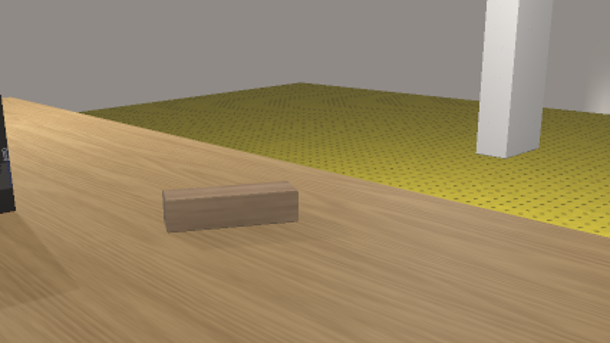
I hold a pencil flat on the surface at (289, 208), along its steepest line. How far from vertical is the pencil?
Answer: Roughly 0 degrees.
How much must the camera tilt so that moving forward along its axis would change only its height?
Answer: Roughly 76 degrees.
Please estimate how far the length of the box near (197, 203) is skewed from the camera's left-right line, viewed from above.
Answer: Roughly 16 degrees.
